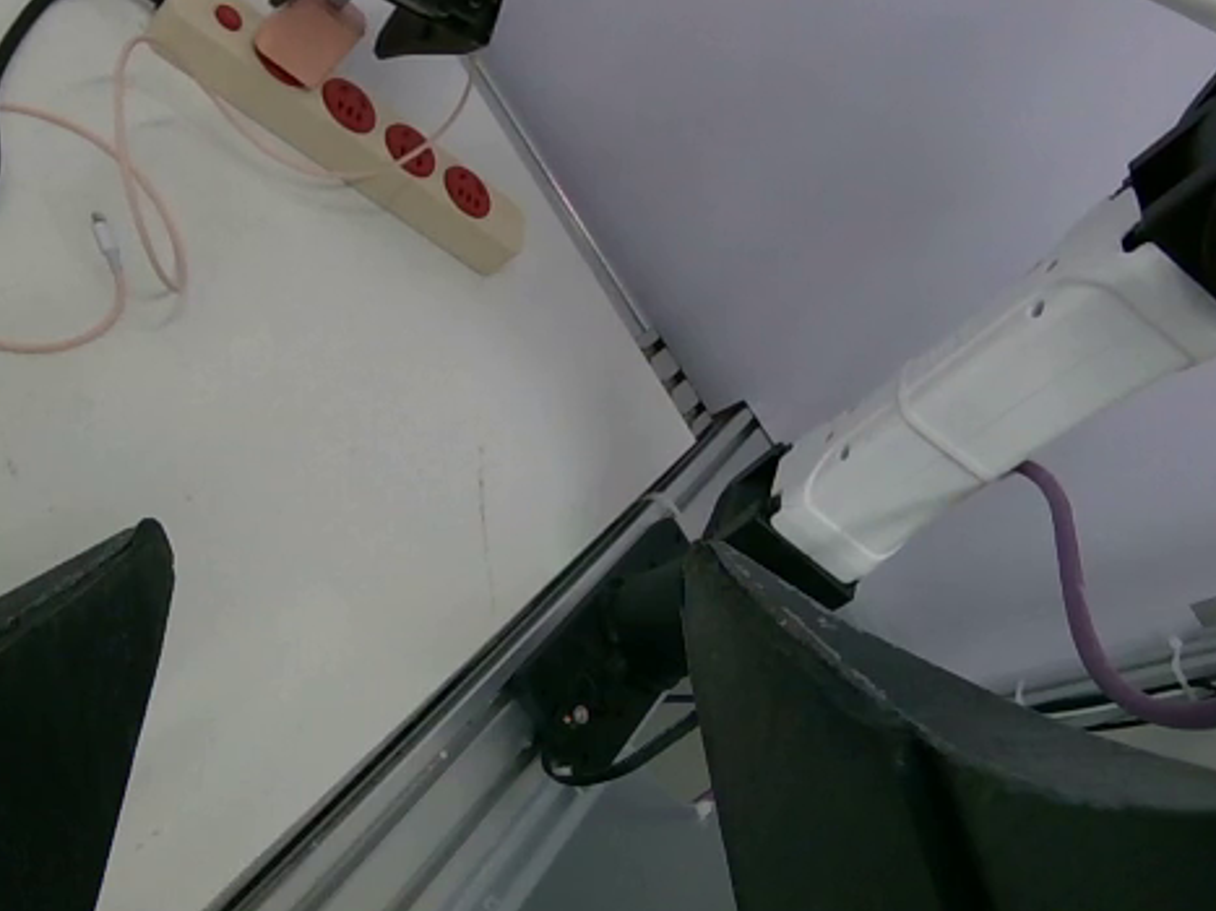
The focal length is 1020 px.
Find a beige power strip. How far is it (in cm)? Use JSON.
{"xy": [204, 27], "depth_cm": 52.8}
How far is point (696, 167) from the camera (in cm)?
76.3
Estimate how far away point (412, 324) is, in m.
0.586
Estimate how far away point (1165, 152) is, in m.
0.366
